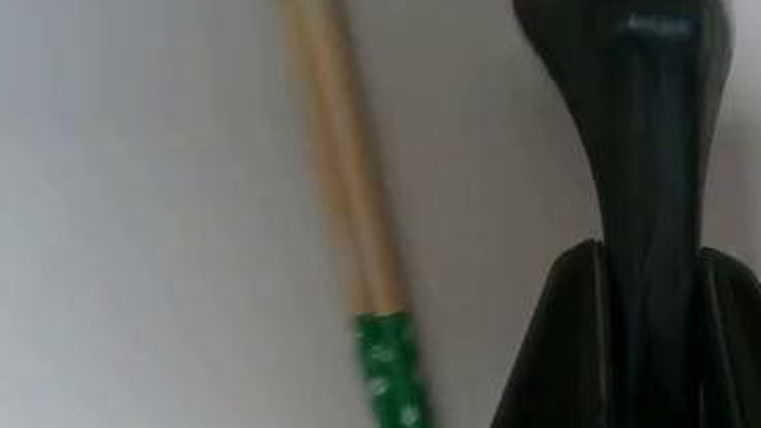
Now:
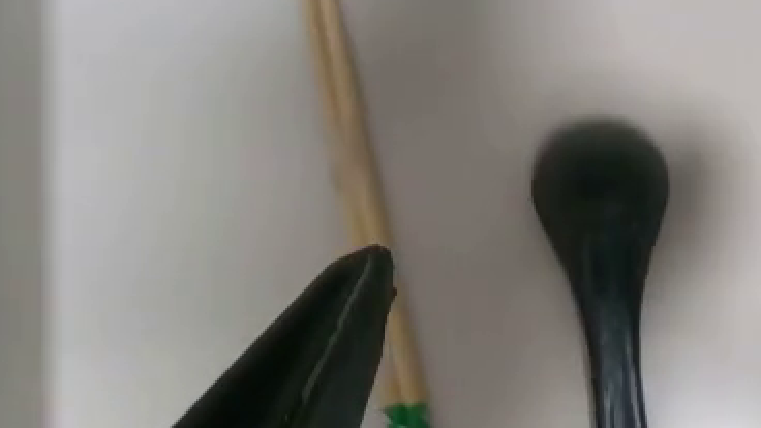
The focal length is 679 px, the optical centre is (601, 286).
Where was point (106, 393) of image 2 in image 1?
out of view
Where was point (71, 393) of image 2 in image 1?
out of view
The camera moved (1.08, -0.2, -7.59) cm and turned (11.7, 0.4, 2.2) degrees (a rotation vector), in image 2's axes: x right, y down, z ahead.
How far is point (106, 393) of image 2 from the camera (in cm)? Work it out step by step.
In image 1: out of view, so can't triangulate
Depth ≈ 23.6 cm
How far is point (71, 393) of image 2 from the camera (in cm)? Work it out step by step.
In image 1: out of view, so can't triangulate
Depth ≈ 23.1 cm
